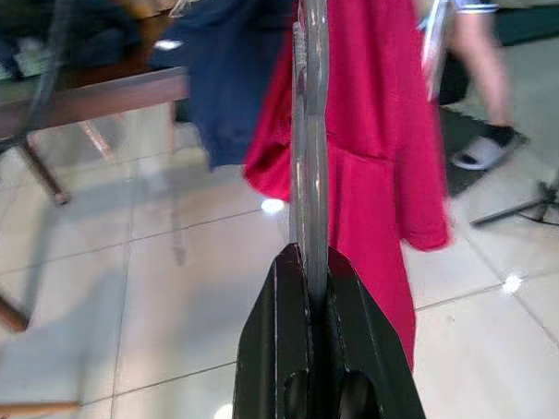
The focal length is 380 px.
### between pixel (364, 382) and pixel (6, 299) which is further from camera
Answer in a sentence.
It would be pixel (6, 299).

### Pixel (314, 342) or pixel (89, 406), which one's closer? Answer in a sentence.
Pixel (314, 342) is in front.

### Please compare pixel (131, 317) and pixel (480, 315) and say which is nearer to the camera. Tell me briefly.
Looks like pixel (480, 315).

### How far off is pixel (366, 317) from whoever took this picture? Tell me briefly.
Somewhere near 73 mm.

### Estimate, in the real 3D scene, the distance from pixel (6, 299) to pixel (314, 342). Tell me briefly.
Straight line: 1255 mm.

